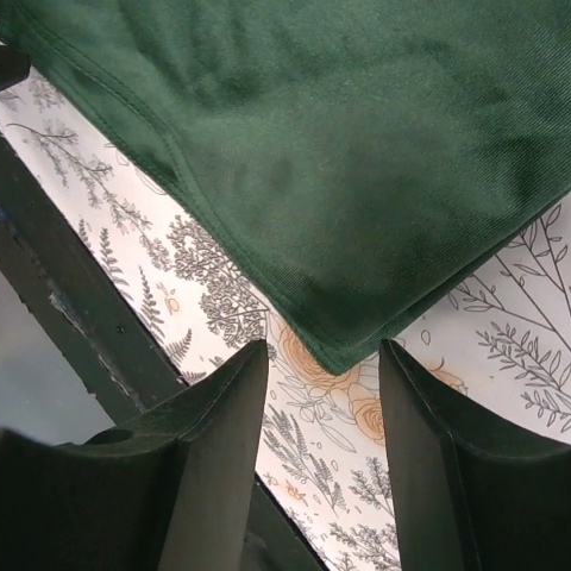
Q: how much further does the gripper need to advance to be level with the cloth at (362,148)
Tell me briefly.
A: 4.9 cm in the pointing direction.
Q: gripper axis vs the cloth at (362,148): inside 2 cm?
A: No.
